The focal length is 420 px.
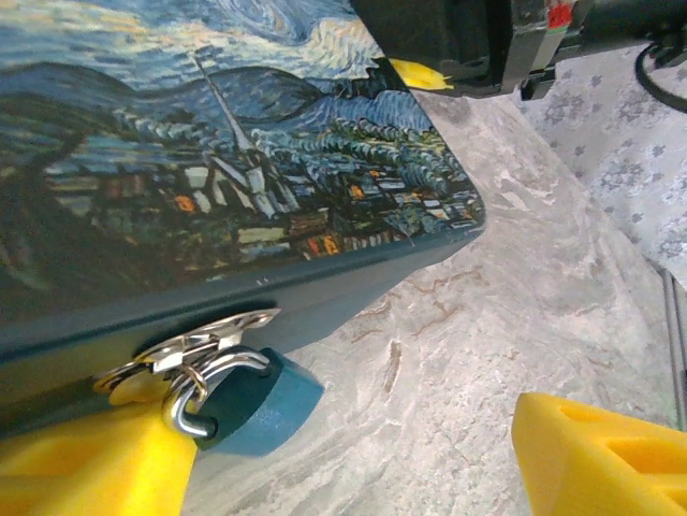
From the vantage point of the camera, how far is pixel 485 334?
222mm

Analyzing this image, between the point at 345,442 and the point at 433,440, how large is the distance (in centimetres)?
4.2

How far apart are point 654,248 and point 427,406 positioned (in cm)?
50.9

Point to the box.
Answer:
(215, 160)

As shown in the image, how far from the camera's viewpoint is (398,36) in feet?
0.439

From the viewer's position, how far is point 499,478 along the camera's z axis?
0.567 feet

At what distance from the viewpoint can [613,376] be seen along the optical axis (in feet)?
0.955

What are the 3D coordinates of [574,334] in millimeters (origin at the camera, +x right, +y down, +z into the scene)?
(162, 53, 289)

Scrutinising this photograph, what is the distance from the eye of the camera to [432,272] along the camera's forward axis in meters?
0.223

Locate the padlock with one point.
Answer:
(257, 403)

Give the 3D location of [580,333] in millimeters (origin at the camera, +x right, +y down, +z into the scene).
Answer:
(169, 53, 295)

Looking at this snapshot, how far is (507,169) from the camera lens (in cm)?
39.0

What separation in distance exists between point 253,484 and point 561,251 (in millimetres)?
333

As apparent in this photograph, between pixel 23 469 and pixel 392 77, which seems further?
pixel 392 77

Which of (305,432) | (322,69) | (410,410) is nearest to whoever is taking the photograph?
(322,69)

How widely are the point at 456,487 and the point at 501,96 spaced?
1.604 feet

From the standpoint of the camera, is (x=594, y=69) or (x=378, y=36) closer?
(x=378, y=36)

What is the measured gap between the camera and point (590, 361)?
0.926 ft

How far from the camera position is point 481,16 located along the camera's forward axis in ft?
0.433
